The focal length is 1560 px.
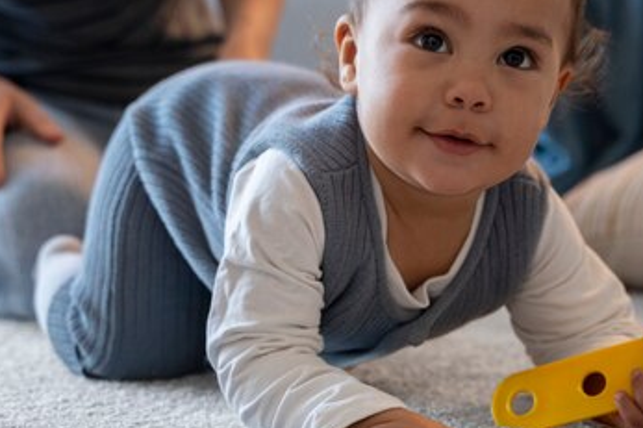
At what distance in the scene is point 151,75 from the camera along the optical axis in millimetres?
1551

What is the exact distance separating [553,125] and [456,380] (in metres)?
0.71

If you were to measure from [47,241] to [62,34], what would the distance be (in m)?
0.25

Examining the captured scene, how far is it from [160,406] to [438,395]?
0.19 metres

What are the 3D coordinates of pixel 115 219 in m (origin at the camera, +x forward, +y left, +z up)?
(1.10, 0.14, 0.00)

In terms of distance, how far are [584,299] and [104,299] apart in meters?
0.34

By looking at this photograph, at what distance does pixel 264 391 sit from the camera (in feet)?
2.95

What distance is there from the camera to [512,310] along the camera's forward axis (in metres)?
1.05

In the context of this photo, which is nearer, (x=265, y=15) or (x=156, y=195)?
(x=156, y=195)

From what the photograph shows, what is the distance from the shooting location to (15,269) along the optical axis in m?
1.37

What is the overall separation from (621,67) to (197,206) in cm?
86

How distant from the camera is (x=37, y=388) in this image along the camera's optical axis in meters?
1.08

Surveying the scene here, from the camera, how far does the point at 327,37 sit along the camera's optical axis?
117cm

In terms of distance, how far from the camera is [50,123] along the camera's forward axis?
1.42m

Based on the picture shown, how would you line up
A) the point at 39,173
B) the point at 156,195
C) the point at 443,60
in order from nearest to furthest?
the point at 443,60, the point at 156,195, the point at 39,173

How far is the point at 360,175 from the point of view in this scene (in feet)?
3.07

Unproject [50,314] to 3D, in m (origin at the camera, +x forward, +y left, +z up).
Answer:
(1.18, 0.20, -0.08)

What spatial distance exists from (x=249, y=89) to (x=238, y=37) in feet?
1.29

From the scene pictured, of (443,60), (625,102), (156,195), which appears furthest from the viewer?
(625,102)

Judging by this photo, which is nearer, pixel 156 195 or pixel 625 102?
pixel 156 195

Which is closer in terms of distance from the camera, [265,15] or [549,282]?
[549,282]

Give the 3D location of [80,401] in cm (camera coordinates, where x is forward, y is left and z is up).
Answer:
(104, 16, -12)

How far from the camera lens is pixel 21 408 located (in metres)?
1.01
